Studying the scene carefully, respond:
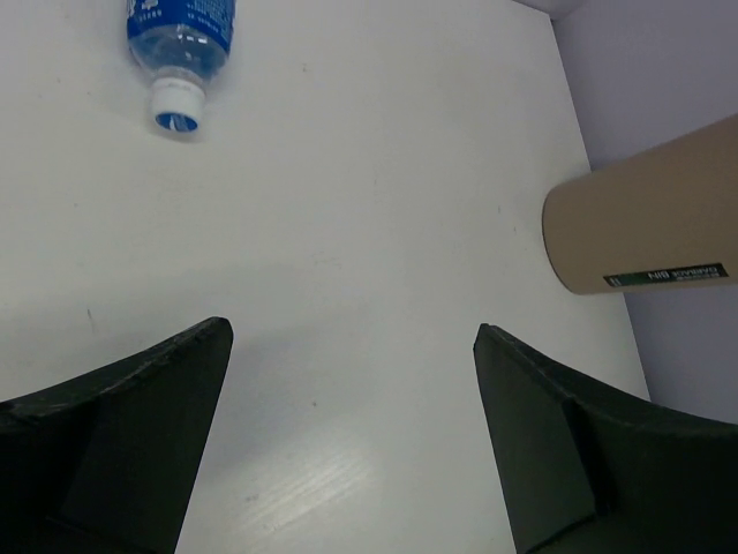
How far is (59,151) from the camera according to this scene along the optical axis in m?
0.26

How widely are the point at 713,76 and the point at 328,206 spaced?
613mm

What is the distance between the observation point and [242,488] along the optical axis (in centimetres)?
29.9

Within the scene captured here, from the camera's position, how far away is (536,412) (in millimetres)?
96

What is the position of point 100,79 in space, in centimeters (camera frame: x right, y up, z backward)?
(-17.0, 12.8, -28.4)

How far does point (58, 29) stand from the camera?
0.27 metres

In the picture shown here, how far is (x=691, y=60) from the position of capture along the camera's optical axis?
64.1 cm

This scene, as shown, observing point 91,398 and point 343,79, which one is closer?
point 91,398

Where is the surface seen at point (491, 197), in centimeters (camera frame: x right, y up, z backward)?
(14.6, 9.9, -53.7)

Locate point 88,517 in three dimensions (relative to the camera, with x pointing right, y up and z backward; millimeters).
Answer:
(-48, -40, -77)

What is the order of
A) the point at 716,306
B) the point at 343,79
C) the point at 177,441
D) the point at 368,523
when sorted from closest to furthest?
the point at 177,441
the point at 368,523
the point at 343,79
the point at 716,306

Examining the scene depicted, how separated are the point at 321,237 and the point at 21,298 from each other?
0.666 ft

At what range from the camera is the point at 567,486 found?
8.1 cm

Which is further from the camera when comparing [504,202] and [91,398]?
[504,202]

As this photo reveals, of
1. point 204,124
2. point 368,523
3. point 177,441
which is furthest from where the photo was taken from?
point 368,523

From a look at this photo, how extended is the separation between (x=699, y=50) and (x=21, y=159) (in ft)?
2.64

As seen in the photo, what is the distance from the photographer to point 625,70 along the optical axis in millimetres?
701

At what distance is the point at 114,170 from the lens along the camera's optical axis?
0.28 metres

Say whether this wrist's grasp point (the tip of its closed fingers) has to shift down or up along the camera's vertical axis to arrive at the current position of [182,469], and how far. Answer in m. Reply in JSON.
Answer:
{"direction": "down", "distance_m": 0.032}

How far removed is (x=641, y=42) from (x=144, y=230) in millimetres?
755

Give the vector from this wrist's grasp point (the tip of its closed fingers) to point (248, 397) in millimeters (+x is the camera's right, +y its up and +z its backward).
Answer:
(-77, -64, -162)

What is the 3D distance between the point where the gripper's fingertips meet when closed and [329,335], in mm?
216

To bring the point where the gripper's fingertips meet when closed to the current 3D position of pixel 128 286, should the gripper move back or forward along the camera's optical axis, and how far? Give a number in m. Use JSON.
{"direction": "forward", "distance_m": 0.126}

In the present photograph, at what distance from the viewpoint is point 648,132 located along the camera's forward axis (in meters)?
0.70

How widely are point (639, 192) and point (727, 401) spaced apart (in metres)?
0.42

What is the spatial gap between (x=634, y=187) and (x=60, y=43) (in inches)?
21.41
